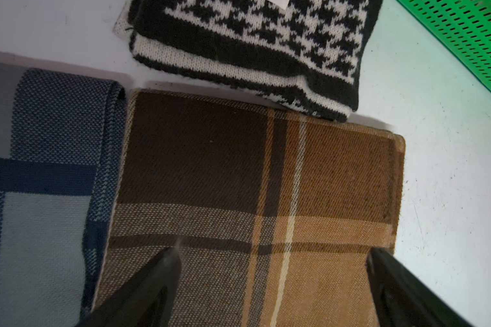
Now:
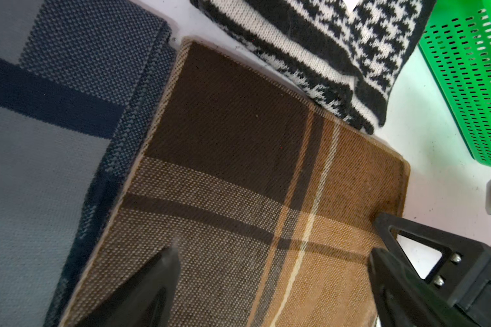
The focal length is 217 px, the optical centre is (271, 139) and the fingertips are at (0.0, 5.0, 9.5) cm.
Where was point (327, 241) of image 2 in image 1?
[314, 238]
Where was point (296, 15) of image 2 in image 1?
[220, 39]
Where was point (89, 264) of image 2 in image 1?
[95, 296]
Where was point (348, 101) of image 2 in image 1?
[304, 99]
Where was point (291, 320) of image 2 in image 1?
[292, 314]
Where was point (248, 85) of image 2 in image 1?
[199, 114]
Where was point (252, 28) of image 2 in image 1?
[184, 64]
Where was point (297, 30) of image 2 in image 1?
[225, 52]
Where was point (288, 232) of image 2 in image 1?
[267, 238]
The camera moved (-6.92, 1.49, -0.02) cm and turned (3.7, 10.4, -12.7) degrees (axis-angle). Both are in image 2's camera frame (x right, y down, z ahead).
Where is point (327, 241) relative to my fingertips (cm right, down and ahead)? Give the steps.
In image 1: (314, 238)
Lens distortion: small
Corrected for the turn = (314, 238) rotated by (-3.7, -10.4, 12.7) degrees = (250, 257)
Disparity in x = 250 - 327 = -77 px
Pixels from centre = 250 - 271 = -21 px
Depth = (focal length * move right - pixels from centre * move ahead) / disparity = (217 * (-6.92) - (-21) * (-0.02)) / (-77) = (-1501.64 - 0.42) / (-77) = -1502.06 / (-77) = 19.5 cm
Right of the camera ≈ 5.1 cm
Down from the camera ≈ 8.6 cm
Offset = (right, down, depth) - fingertips = (5.1, 8.6, 19.5) - (0.0, 5.0, 9.5) = (5.1, 3.6, 10.0) cm
Would closing now pinch that exact spot? no
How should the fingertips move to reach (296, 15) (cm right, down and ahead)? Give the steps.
In image 1: (220, 39)
Lens distortion: small
Corrected for the turn = (220, 39) rotated by (-3.7, -10.4, 12.7) degrees = (202, 38)
Disparity in x = 202 - 296 = -94 px
Pixels from centre = 202 - 271 = -69 px
Depth = (focal length * move right - pixels from centre * move ahead) / disparity = (217 * (-6.92) - (-69) * (-0.02)) / (-94) = (-1501.64 - 1.38) / (-94) = -1503.02 / (-94) = 16.0 cm
Right of the camera ≈ 1.8 cm
Down from the camera ≈ -8.5 cm
Offset = (right, down, depth) - fingertips = (1.8, -8.5, 16.0) - (0.0, 5.0, 9.5) = (1.8, -13.5, 6.5) cm
Would closing now pinch that exact spot? no
